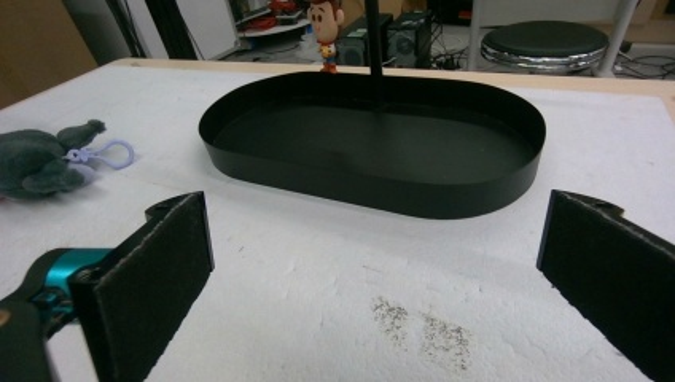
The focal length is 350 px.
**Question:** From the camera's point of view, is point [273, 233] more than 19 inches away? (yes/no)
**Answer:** No.

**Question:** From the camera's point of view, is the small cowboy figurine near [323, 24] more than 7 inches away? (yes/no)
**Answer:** Yes.

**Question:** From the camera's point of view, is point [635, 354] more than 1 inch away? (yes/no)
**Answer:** Yes.

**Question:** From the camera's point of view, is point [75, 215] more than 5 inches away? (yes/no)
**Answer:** Yes.

